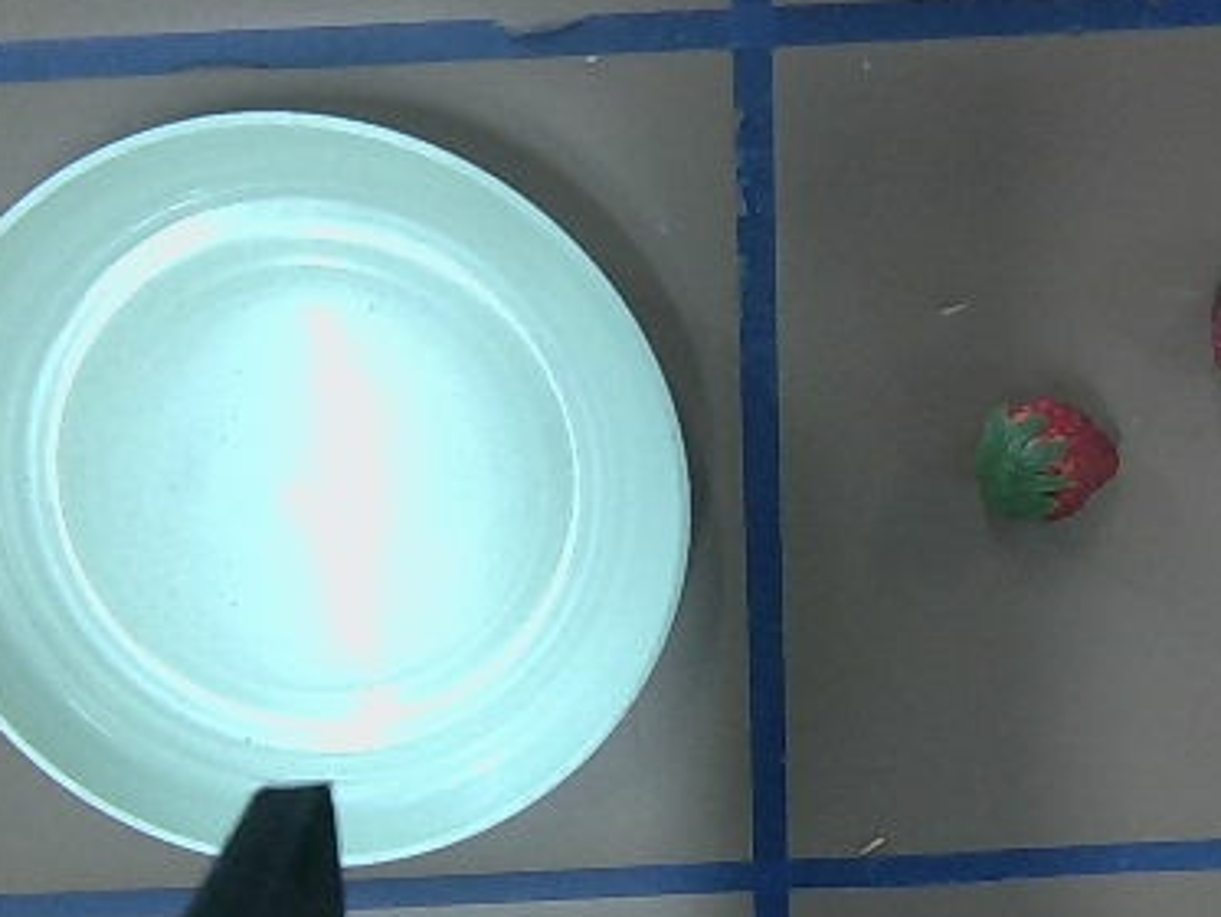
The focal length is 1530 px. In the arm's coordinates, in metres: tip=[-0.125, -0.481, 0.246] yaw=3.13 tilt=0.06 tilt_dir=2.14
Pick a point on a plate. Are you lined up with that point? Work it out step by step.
Plate: at (292, 483)
Spot straight below the gripper: (723, 353)
Offset right in the image ≈ -0.114 m
Offset up in the image ≈ -0.031 m
Image right, in the arm's axes = (cos(yaw), sin(yaw)) = (cos(3.13), sin(3.13)) = (-1.000, 0.012)
Image up, in the arm's axes = (-sin(yaw), cos(yaw)) = (-0.012, -1.000)
Move = offset right * image right + offset up * image up = -0.114 * (-1.000, 0.012) + (-0.031) * (-0.012, -1.000) = (0.114, 0.030) m
Target = tip + move = (-0.125, -0.481) + (0.114, 0.030) = (-0.011, -0.451) m
Distance to move = sqrt(0.114^2 + 0.030^2) = 0.118 m
Lined up (within 0.02 m)? 0.118 >= 0.02, so no
